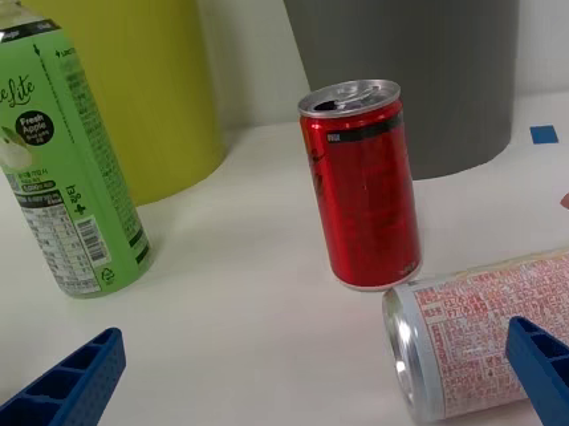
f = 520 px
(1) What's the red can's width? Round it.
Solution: About 5 cm, judging by the image.
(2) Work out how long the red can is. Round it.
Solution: It's 11 cm long.
